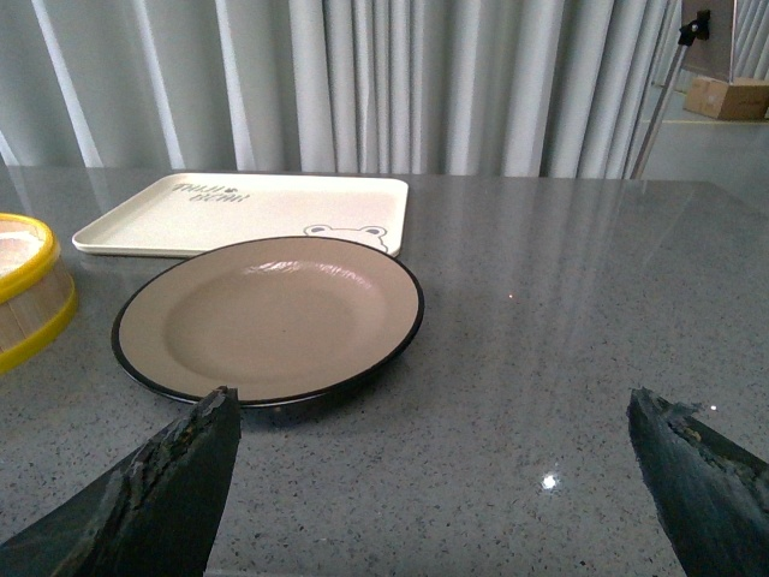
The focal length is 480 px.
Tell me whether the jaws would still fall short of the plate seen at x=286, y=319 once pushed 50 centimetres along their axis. Nope.
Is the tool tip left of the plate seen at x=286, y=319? Nope.
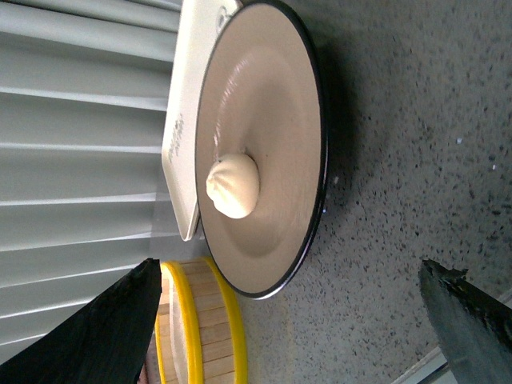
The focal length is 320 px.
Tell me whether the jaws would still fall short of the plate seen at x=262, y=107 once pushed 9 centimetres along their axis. Yep.
